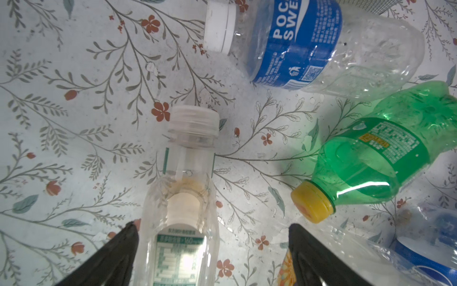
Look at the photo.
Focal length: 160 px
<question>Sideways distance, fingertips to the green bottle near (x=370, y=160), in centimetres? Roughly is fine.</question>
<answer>right by 12 centimetres</answer>
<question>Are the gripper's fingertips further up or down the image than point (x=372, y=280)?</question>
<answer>up</answer>
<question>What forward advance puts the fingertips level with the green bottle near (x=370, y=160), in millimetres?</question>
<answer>39 millimetres</answer>
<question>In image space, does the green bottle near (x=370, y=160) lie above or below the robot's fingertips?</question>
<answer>above</answer>
